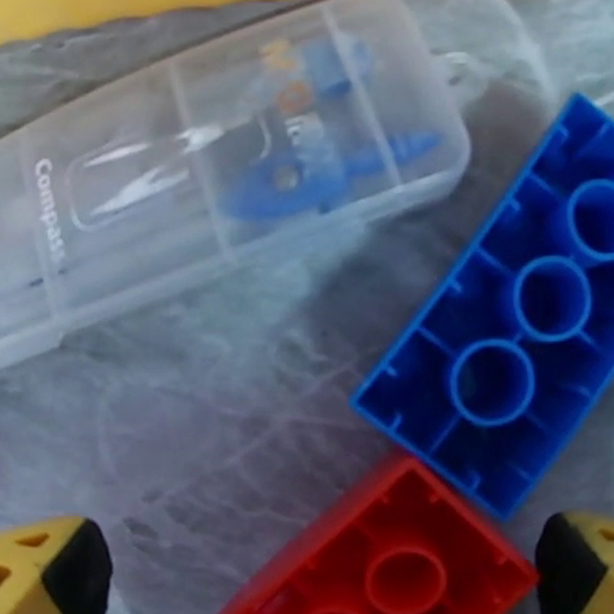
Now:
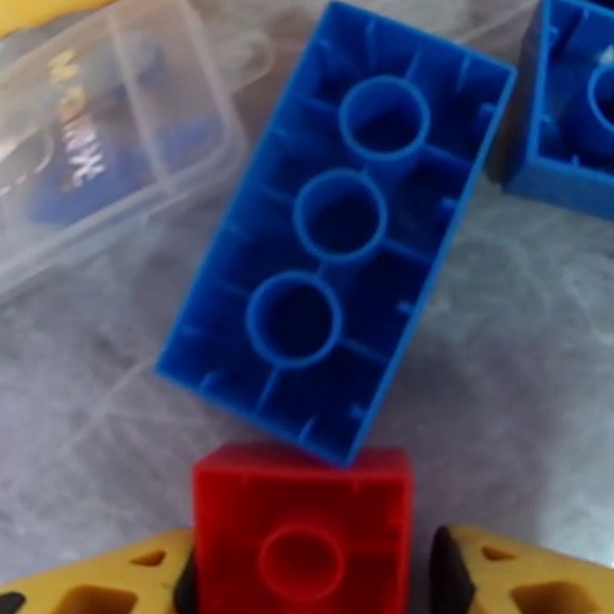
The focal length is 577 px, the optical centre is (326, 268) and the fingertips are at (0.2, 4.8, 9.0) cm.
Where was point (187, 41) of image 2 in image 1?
[413, 51]
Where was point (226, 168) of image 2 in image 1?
[453, 182]
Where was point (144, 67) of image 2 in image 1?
[364, 69]
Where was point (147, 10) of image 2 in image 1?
[363, 12]
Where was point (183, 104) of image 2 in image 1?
[414, 114]
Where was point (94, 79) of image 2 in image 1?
[314, 74]
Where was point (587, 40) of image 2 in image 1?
out of view
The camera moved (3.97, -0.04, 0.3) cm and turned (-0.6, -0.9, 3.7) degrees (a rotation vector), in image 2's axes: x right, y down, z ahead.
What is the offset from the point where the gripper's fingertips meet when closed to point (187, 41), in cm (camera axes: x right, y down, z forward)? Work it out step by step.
Same point in image 1: (413, 51)
Lens distortion: too large to triangulate
Depth by eye ≈ 9.5 cm
Right of the camera ≈ -2.5 cm
Down from the camera ≈ -4.1 cm
From the fingertips = (right, down, depth) - fingertips = (-2.5, -4.1, 9.5) - (0.2, 4.8, 9.0) = (-2.7, -8.9, 0.5) cm
Between the fingers? no
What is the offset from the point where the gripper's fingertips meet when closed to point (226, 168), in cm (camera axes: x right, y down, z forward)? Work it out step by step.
Same point in image 1: (453, 182)
Lens distortion: small
Without the rotation = (453, 182) rotated by (0.6, 0.9, -3.7) degrees = (457, 167)
Disparity in x = 457 - 226 = 231 px
Pixels from centre = 457 - 326 = 131 px
Depth = (focal length · move right - pixels from centre · move ahead) / disparity = (577 · 3.97 - 131 · 0.3) / 231 = (2290.69 - 39.3) / 231 = 2251.39 / 231 = 9.7 cm
Right of the camera = (x - centre x) · depth / focal length = (226 - 326) · 9.7 / 577 = -1.7 cm
Down from the camera = (y - centre y) · depth / focal length = (168 - 268) · 9.7 / 577 = -1.7 cm
From the fingertips = (right, down, depth) - fingertips = (-1.7, -1.7, 9.7) - (0.2, 4.8, 9.0) = (-1.9, -6.5, 0.7) cm
Between the fingers? no
